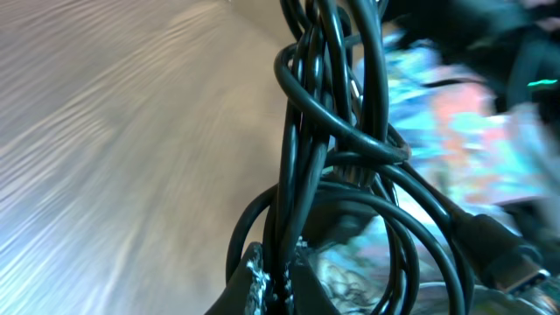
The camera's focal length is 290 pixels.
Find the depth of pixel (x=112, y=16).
0.508 metres from the camera.
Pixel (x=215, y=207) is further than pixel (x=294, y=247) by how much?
Pixel (x=215, y=207) is 0.339 metres farther back.
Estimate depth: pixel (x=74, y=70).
It's roughly 0.410 metres from the lens.
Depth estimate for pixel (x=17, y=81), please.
Its depth is about 0.356 metres.
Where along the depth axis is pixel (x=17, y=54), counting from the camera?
About 0.374 metres from the camera.
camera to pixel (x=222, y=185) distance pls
The depth is 0.454 metres.
